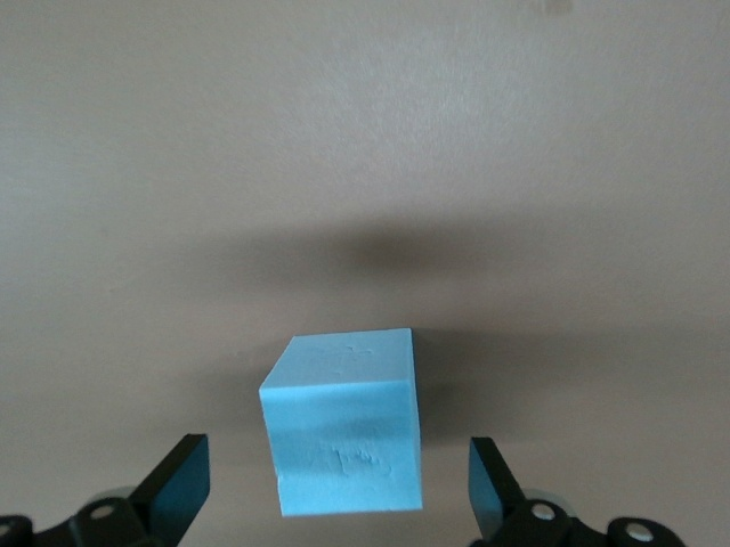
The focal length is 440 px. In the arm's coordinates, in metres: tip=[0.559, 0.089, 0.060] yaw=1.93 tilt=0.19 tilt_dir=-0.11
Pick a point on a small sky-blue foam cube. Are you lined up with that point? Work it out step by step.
Small sky-blue foam cube: at (346, 424)
Going straight down, the gripper lands at: (343, 432)
Offset right in the image ~ 0.000 m
Offset up in the image ~ 0.003 m
Image right, in the arm's axes = (cos(yaw), sin(yaw)) = (cos(1.93), sin(1.93)) = (-0.352, 0.936)
Image up, in the arm's axes = (-sin(yaw), cos(yaw)) = (-0.936, -0.352)
Move = offset right * image right + offset up * image up = 0.000 * (-0.352, 0.936) + 0.003 * (-0.936, -0.352) = (-0.003, -0.001) m
New position = tip + move = (0.559, 0.089) + (-0.003, -0.001) = (0.556, 0.088) m
Length of the move = sqrt((-0.003)**2 + (-0.001)**2) = 0.003 m
Lined up (within 0.02 m)? 0.003 < 0.02, so yes
